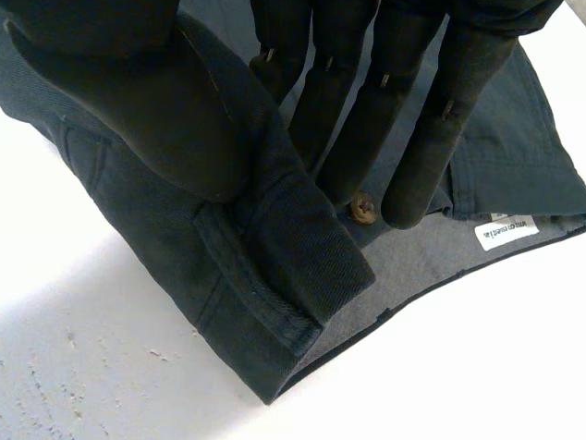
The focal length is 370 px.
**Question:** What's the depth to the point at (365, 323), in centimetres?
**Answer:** 18.0 cm.

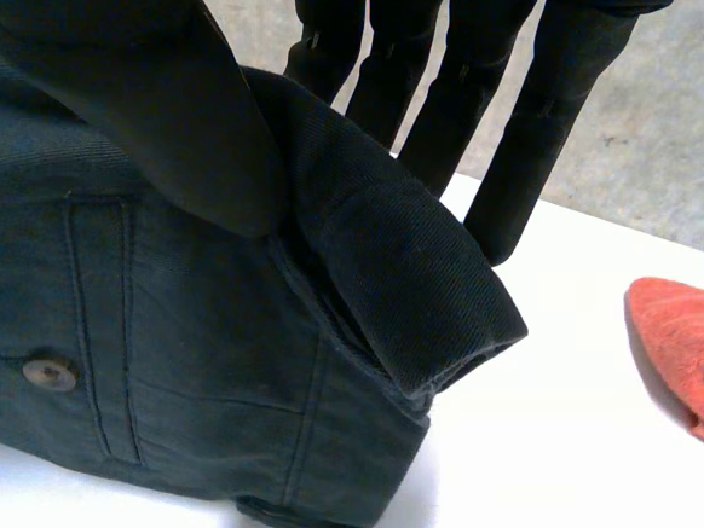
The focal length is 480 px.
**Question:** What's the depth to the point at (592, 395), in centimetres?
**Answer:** 34.2 cm.

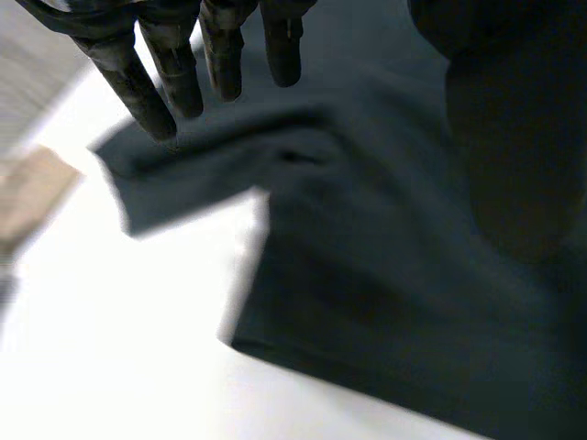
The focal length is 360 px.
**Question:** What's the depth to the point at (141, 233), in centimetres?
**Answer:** 33.3 cm.

